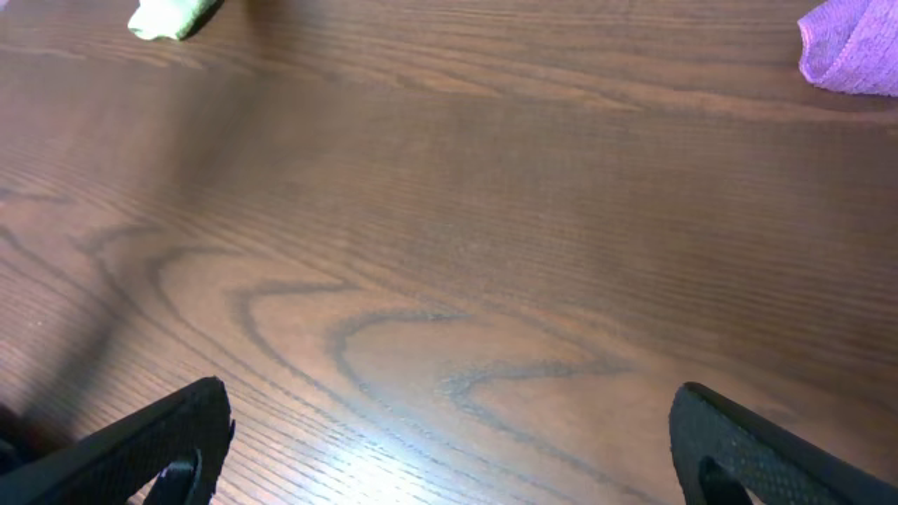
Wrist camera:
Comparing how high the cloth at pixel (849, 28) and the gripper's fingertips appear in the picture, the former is higher.
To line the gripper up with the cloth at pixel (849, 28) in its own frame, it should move 24 centimeters right and 8 centimeters up.
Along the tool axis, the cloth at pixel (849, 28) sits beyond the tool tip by 23 centimeters.
